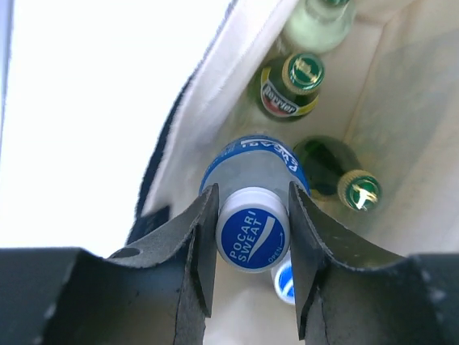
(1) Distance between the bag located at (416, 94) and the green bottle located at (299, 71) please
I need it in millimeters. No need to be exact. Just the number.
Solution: 148
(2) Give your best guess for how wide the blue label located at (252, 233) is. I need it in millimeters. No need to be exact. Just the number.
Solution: 24
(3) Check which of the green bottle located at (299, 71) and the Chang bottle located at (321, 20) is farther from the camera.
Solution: Chang bottle
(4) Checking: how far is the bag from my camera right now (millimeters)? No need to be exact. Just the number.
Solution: 294
